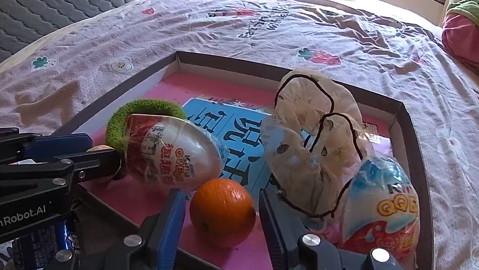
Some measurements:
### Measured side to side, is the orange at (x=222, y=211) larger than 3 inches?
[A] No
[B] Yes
A

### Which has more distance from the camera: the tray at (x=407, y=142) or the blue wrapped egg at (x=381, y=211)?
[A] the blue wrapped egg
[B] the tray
B

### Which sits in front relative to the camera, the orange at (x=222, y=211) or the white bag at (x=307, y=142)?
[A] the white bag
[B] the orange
B

